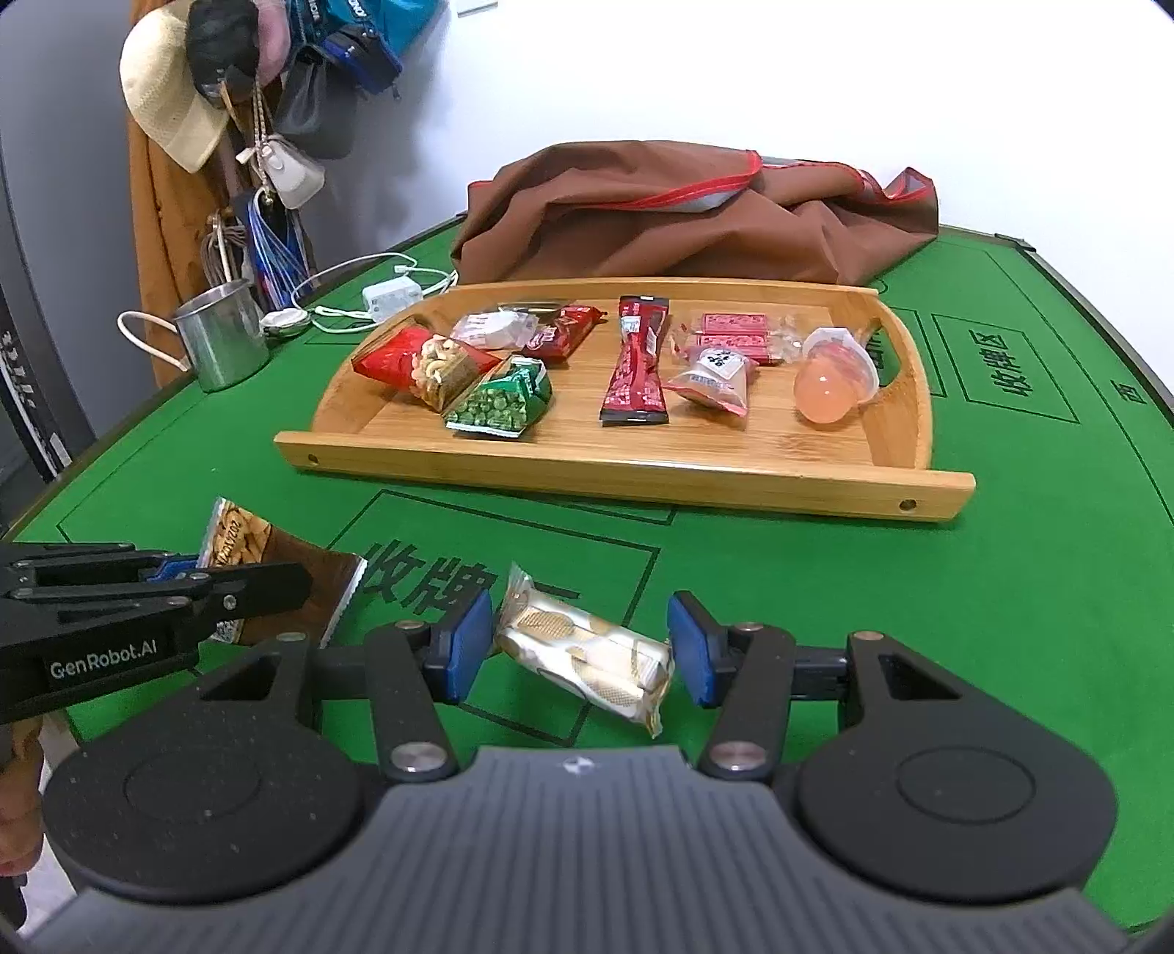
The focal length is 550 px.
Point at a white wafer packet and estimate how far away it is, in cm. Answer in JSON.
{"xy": [587, 653], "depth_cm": 13.5}
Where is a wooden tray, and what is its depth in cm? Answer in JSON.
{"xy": [624, 484], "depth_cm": 24.7}
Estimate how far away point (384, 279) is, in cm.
66.4
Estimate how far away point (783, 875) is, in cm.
3.7
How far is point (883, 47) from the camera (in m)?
0.528
